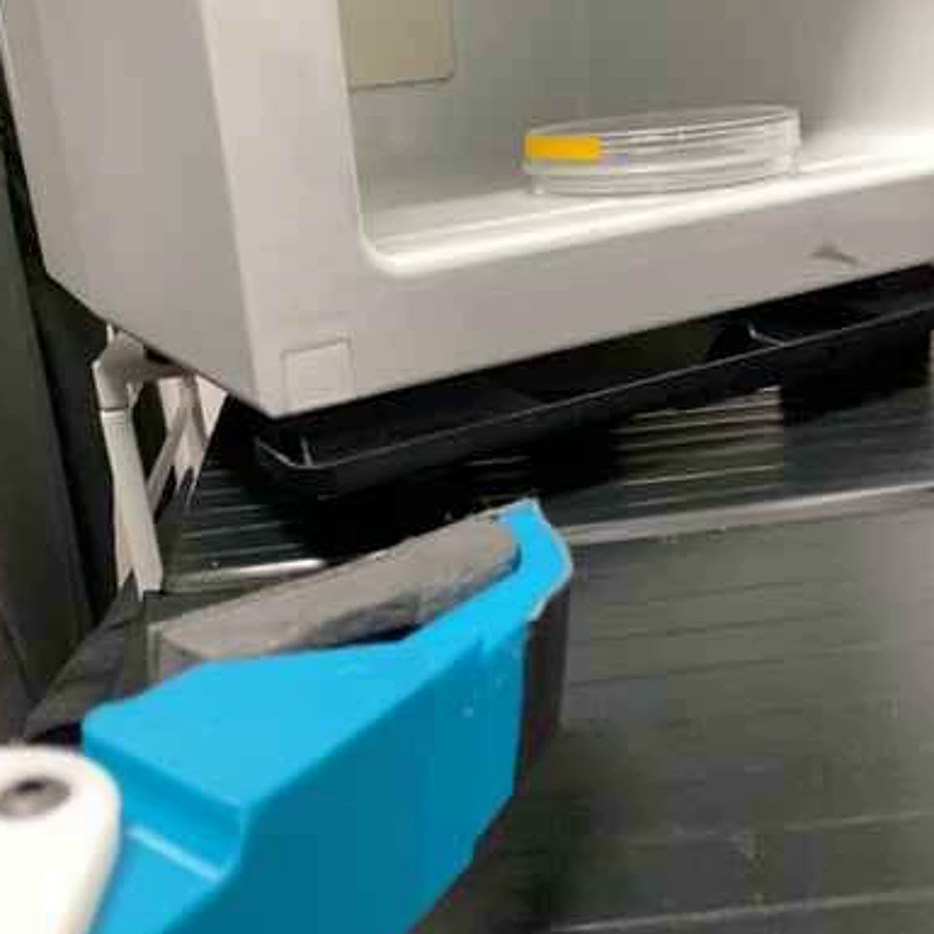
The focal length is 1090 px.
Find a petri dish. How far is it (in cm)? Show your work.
Position in the image: (673, 151)
Edge pixels: (524, 162), (800, 141)
Apparent size = sqrt((800 - 524)^2 + (162 - 141)^2) = 277 px
Physical size ≈ 9.2 cm
Depth = focal length * physical size / apparent size = 1090 * 9.2 / 277 = 36.2 cm
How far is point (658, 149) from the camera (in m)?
0.351
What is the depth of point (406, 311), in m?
0.300
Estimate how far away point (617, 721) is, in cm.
20.9
